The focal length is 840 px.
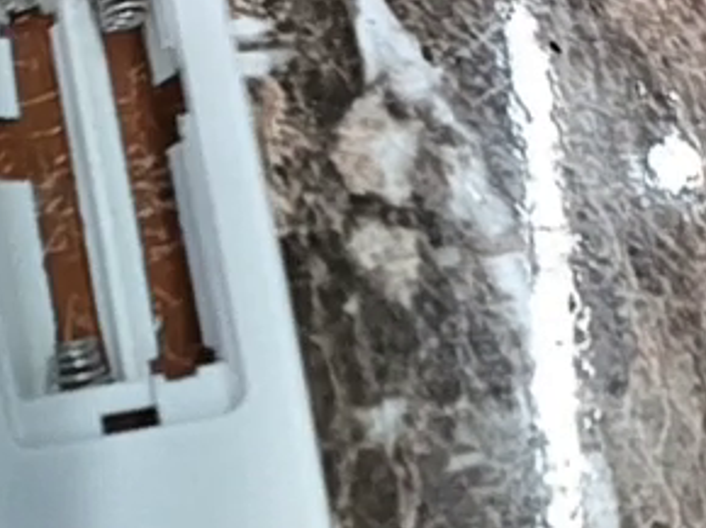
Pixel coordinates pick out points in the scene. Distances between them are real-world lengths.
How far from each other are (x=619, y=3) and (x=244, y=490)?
8.5 cm

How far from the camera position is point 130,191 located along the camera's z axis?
0.286ft

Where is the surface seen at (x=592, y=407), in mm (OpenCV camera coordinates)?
(31, 18, 103)

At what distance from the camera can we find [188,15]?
87 millimetres

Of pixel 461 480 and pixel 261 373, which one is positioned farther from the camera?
pixel 461 480

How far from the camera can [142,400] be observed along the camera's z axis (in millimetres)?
78

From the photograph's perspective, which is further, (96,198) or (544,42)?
(544,42)

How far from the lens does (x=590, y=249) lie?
107 millimetres

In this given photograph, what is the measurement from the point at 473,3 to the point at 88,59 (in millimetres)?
52

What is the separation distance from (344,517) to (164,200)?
43mm

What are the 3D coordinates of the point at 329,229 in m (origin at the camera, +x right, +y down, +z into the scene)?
(-0.003, -0.004, 0.104)

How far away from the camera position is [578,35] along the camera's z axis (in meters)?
0.11

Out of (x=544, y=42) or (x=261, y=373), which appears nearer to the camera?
(x=261, y=373)

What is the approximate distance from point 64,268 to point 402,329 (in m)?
0.04

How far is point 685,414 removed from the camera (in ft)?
0.34

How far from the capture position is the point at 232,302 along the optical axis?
3.18 inches

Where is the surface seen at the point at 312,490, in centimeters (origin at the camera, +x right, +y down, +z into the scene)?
(-0.4, 2.2, 7.8)

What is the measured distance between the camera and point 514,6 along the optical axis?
0.366ft

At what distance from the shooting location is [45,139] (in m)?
0.09
